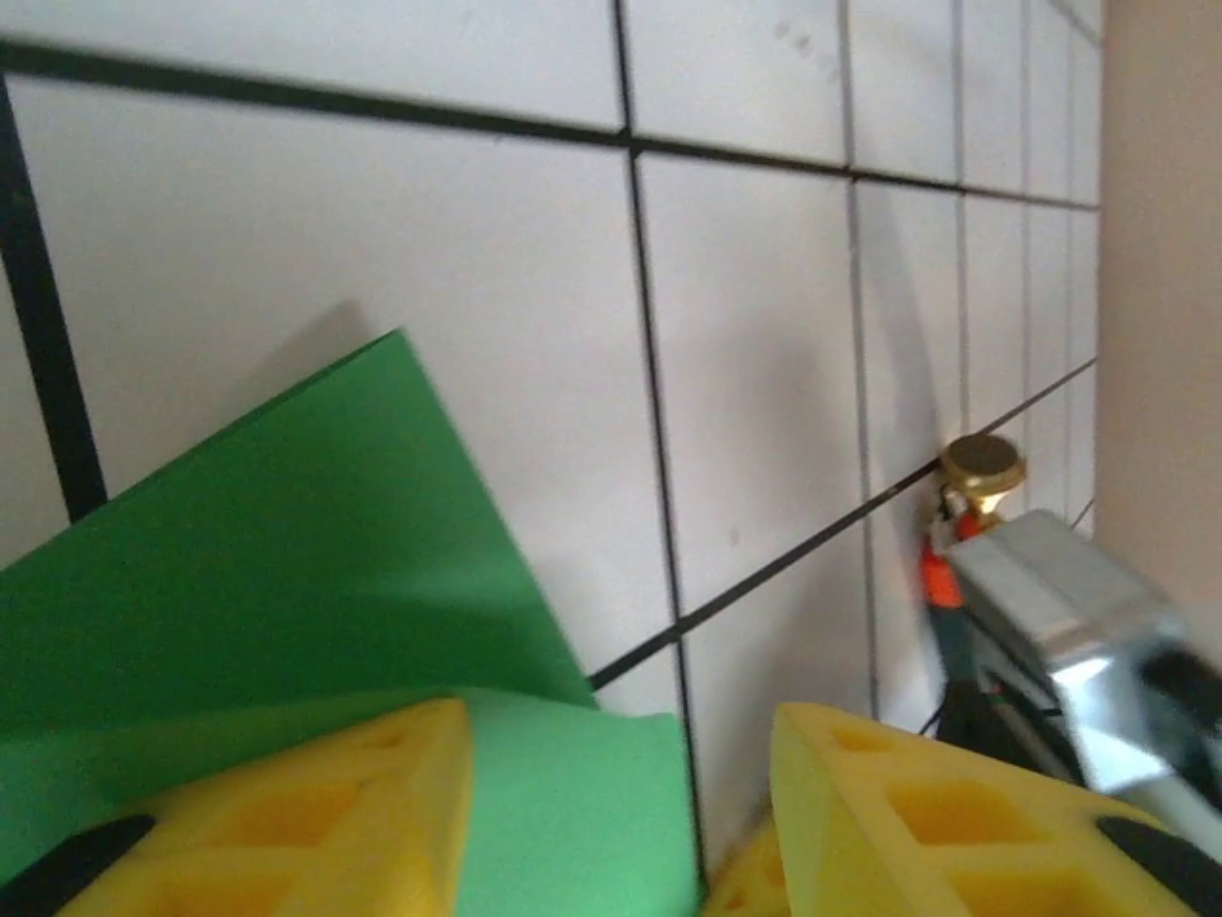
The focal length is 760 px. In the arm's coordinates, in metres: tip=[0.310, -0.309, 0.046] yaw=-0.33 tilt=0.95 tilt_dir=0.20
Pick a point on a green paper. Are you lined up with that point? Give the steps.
Green paper: at (289, 554)
Spot straight below the gripper: (454, 682)
Gap right in the picture ≈ -0.026 m
Gap up in the picture ≈ 0.023 m
Picture right, in the arm's axes = (cos(yaw), sin(yaw)) = (cos(-0.33), sin(-0.33)) = (0.946, -0.324)
Picture up, in the arm's axes = (-sin(yaw), cos(yaw)) = (0.324, 0.946)
Move = gap right · picture right + gap up · picture up = -0.026 · (0.946, -0.324) + 0.023 · (0.324, 0.946) = (-0.017, 0.030) m
Target = tip + move = (0.310, -0.309) + (-0.017, 0.030) = (0.293, -0.279) m
Distance to move = √((-0.017)² + 0.030²) = 0.034 m
Lined up (within 0.02 m)? 0.034 ≥ 0.02, so no
